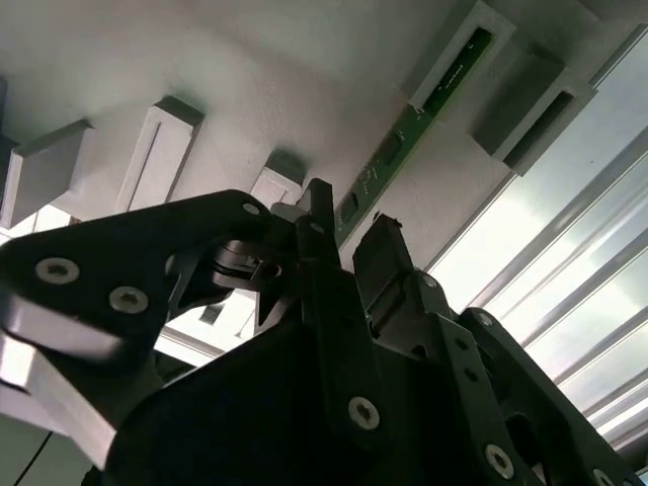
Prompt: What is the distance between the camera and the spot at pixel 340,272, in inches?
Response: Roughly 4.0 in from the viewpoint.

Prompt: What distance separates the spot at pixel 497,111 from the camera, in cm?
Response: That's 15.1 cm.

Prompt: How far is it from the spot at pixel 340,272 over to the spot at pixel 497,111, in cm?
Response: roughly 9.7 cm

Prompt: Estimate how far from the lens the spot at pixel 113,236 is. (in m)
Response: Its depth is about 0.082 m.

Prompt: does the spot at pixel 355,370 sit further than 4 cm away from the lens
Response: Yes.

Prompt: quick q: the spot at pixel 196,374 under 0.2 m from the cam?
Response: Yes.

